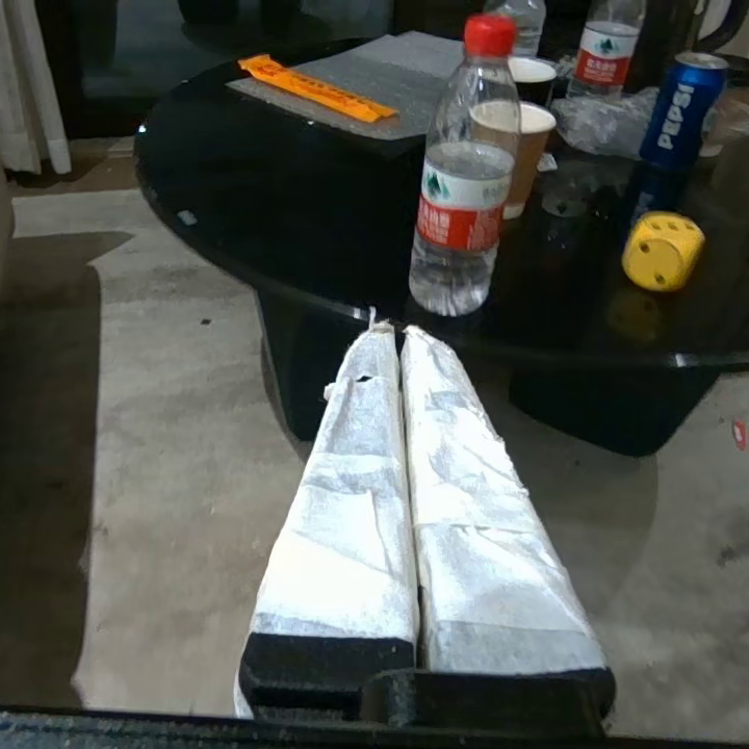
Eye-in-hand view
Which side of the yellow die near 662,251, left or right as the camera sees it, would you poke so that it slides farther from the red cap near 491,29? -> left
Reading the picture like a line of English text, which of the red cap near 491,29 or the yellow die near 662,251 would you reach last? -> the yellow die
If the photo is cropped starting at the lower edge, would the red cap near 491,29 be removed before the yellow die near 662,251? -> no
